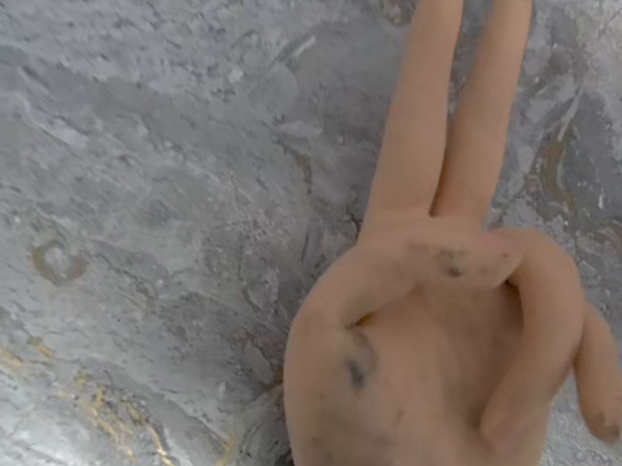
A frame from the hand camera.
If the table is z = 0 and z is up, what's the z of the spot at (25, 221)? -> Approx. 0.0 in.
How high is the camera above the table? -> Approx. 6.7 in.
